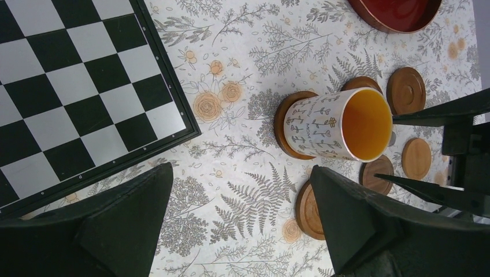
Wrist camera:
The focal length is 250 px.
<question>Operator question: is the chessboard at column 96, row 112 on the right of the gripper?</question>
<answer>no</answer>
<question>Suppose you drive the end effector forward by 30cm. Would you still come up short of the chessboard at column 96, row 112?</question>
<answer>no</answer>
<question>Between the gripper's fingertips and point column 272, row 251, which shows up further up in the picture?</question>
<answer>the gripper's fingertips</answer>
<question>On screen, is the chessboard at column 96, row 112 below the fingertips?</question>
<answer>no</answer>
